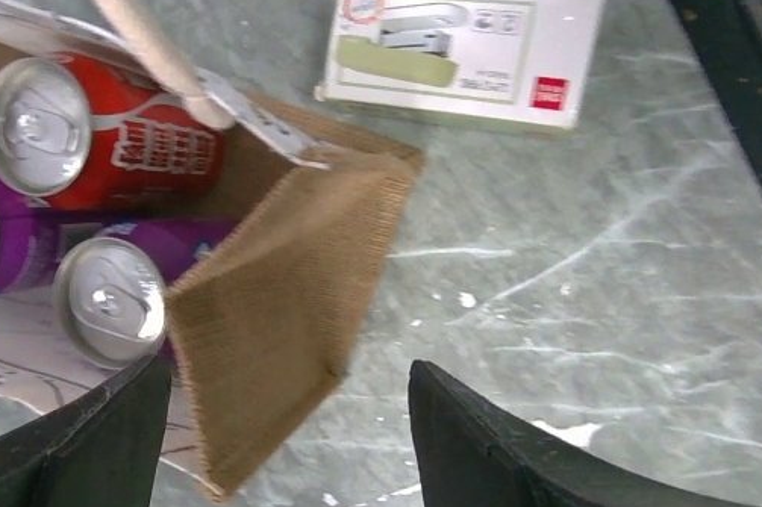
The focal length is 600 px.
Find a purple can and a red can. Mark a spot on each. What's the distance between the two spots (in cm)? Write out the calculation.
Purple can: at (111, 280), depth: about 23.7 cm
Red can: at (81, 132), depth: about 23.0 cm
Gap across the image: about 5.8 cm
Depth gap = 23.7 - 23.0 = 0.7 cm
Total distance = sqrt(gap across the image^2 + depth gap^2) = sqrt(5.8^2 + 0.7^2) = 5.8 cm
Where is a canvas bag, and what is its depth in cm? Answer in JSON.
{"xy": [267, 314], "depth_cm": 23.5}
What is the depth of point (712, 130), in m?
0.258
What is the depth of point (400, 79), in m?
0.262
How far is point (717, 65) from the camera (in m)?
0.259
